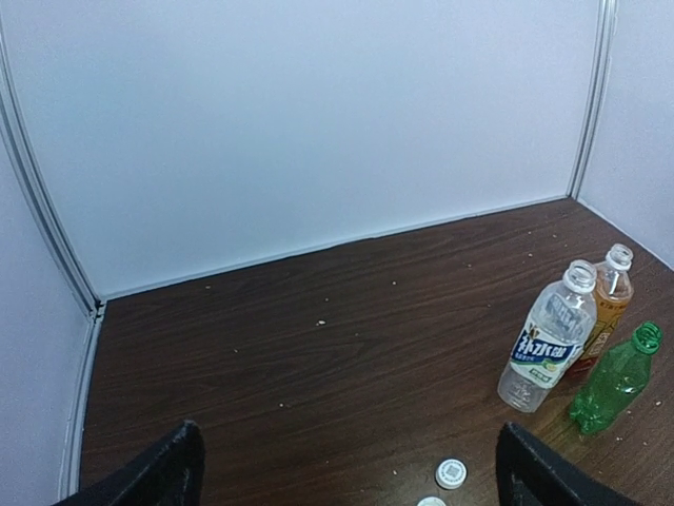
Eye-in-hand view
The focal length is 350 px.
Could you estimate how far point (x=612, y=143) is from the camera? Answer in a sentence. I'd estimate 686 mm.
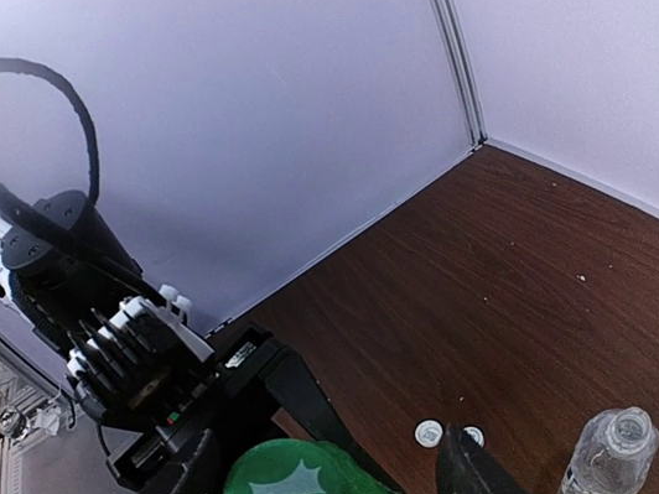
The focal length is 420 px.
Could you estimate how far point (x=156, y=435) is from the camera? Answer in a sentence. I'd estimate 160 mm.
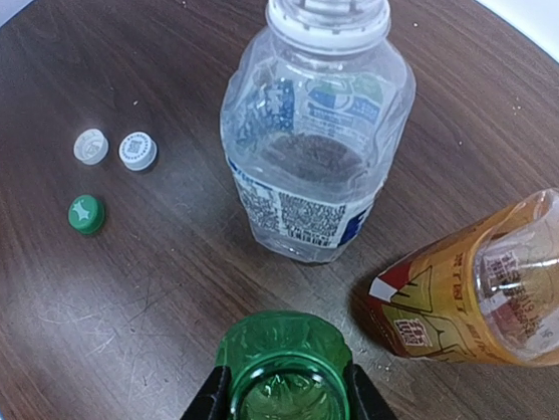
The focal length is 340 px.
Could you estimate how far point (x=439, y=344) is from the camera? Answer in a sentence. I'd estimate 132 mm.
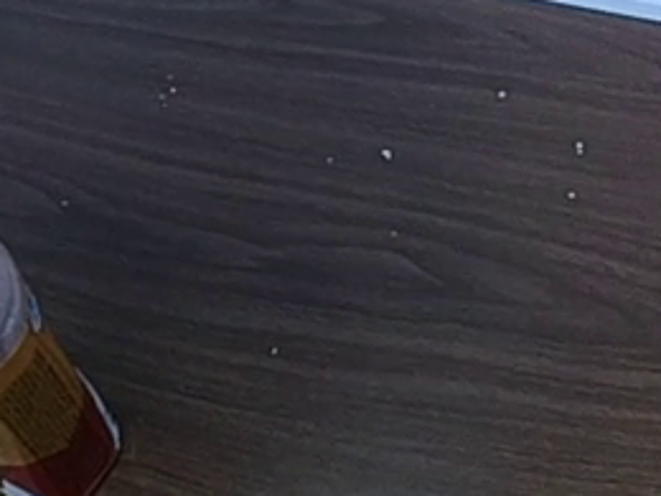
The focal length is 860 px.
Could you estimate how far point (x=458, y=326) is from the camera? Answer in a sentence. I'd estimate 422 mm.
